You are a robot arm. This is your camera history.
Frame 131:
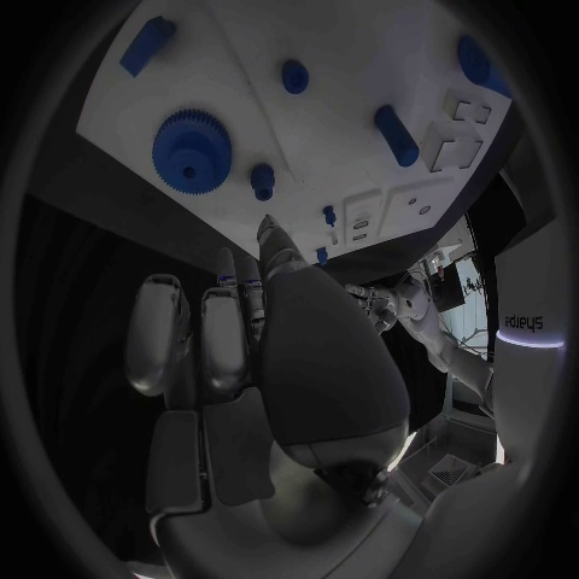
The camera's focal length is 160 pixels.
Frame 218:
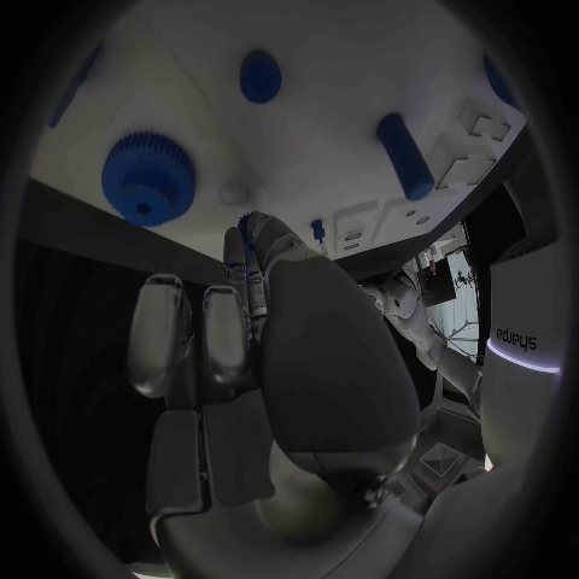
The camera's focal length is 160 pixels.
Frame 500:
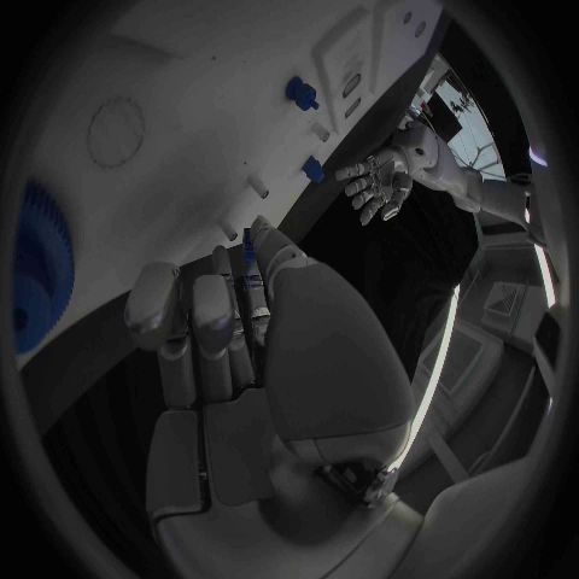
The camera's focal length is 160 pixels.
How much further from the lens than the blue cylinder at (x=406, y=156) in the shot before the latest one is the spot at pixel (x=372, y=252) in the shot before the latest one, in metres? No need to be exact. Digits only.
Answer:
0.28
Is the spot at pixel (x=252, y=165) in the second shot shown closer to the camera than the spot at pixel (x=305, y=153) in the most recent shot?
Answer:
Yes
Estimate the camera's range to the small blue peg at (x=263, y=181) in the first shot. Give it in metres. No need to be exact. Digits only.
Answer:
0.13
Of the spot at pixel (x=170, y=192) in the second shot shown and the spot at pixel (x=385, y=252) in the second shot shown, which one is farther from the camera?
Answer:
spot at pixel (x=385, y=252) in the second shot shown
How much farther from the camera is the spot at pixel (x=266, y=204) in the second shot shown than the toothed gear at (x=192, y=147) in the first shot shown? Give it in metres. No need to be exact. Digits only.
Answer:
0.05
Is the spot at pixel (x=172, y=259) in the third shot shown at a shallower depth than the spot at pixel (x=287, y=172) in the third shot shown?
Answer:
Yes
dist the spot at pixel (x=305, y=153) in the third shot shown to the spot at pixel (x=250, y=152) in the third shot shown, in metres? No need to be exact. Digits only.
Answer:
0.09
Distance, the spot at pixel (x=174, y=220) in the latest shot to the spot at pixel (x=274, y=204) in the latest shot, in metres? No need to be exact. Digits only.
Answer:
0.14
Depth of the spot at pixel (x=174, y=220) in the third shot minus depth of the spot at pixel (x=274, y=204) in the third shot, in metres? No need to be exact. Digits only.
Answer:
-0.11
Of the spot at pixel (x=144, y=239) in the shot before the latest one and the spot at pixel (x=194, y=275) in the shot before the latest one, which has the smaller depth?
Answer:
spot at pixel (x=144, y=239) in the shot before the latest one
